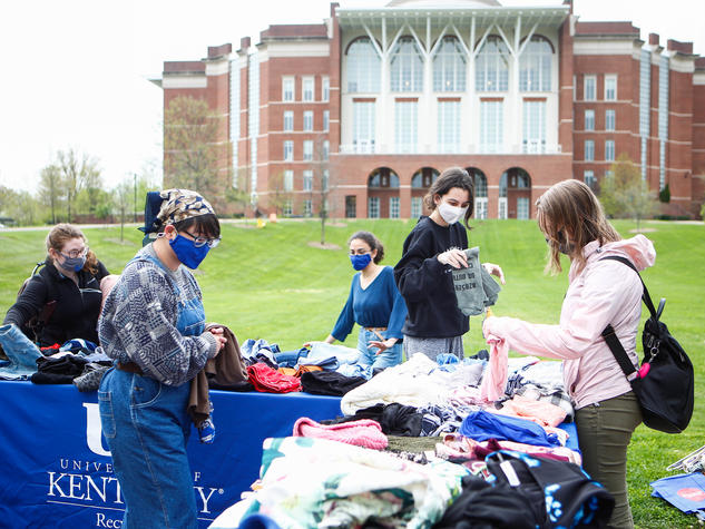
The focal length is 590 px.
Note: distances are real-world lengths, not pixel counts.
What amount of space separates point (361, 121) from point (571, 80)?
18807 millimetres

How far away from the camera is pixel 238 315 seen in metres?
17.8

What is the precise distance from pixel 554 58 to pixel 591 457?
55.3 m

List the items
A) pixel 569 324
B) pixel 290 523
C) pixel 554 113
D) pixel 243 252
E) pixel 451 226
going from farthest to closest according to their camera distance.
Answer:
pixel 554 113, pixel 243 252, pixel 451 226, pixel 569 324, pixel 290 523

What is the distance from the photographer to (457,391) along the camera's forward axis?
382 centimetres

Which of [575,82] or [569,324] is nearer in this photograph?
[569,324]

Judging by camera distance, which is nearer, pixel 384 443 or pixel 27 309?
pixel 384 443

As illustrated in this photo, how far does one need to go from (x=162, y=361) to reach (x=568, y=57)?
181 ft

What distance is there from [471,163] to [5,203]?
117 ft

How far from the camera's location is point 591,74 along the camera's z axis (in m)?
54.9

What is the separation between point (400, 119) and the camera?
52.2 meters

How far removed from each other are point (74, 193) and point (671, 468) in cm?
4811

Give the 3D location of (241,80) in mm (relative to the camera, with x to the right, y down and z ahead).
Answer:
(-11187, -18466, 59547)

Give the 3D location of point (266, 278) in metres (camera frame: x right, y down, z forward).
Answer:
(-4.09, 0.69, 28.24)

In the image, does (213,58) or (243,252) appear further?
(213,58)

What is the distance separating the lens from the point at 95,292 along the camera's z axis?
5.32 metres

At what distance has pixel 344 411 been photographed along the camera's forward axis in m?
3.68

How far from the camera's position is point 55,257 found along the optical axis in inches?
203

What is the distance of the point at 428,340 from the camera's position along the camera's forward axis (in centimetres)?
461

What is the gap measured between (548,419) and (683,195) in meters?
65.9

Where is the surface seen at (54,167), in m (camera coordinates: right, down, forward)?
(-20.54, -6.67, 41.04)

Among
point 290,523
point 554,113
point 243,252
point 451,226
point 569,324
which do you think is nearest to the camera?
point 290,523

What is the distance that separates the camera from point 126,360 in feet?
10.1
